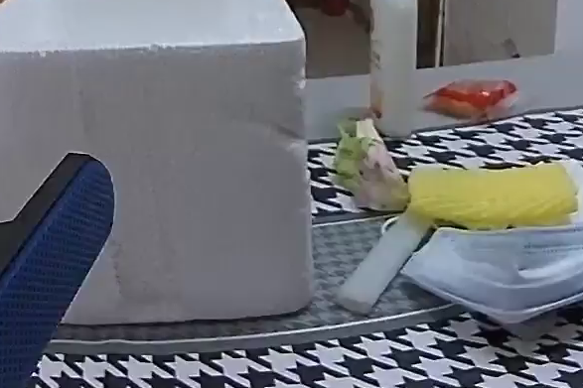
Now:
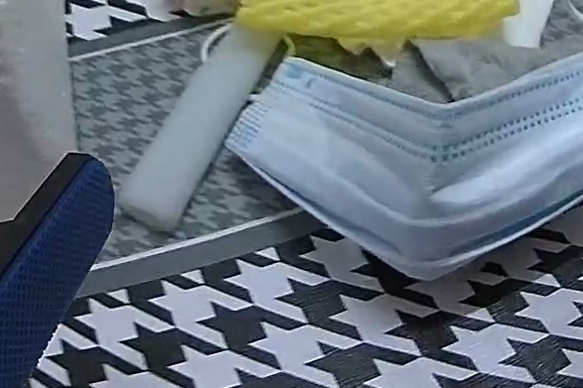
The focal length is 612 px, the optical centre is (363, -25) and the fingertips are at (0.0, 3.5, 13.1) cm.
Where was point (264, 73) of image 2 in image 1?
[422, 241]
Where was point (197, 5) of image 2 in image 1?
[379, 203]
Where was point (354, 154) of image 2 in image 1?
[476, 265]
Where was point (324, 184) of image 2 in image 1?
[457, 279]
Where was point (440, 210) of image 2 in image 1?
[523, 279]
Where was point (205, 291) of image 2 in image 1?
[385, 341]
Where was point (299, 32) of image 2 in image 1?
[445, 218]
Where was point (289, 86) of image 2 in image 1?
[440, 241]
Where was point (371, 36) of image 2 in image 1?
[487, 222]
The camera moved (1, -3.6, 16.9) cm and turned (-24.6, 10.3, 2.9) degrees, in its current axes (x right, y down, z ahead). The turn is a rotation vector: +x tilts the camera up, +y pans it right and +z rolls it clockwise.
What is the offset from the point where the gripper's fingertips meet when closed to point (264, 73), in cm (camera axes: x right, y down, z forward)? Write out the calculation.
In image 1: (422, 241)
Lens distortion: too large to triangulate
Estimated depth ≈ 23.5 cm
Right of the camera = (x - centre x) · depth / focal length = (264 - 363) · 23.5 / 612 = -3.8 cm
Down from the camera = (y - centre y) · depth / focal length = (73 - (-25)) · 23.5 / 612 = 3.8 cm
Offset = (right, down, depth) - fingertips = (-3.8, 3.8, 23.5) - (0.0, 3.5, 13.1) = (-3.8, 0.3, 10.4) cm
Is that point where the fingertips would close? no
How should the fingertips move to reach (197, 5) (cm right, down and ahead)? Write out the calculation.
In image 1: (379, 203)
Lens distortion: too large to triangulate
Estimated depth ≈ 25.7 cm
Right of the camera ≈ -7.2 cm
Down from the camera ≈ 1.3 cm
Offset = (right, down, depth) - fingertips = (-7.2, 1.3, 25.7) - (0.0, 3.5, 13.1) = (-7.2, -2.2, 12.6) cm
Is that point where the fingertips would close? no
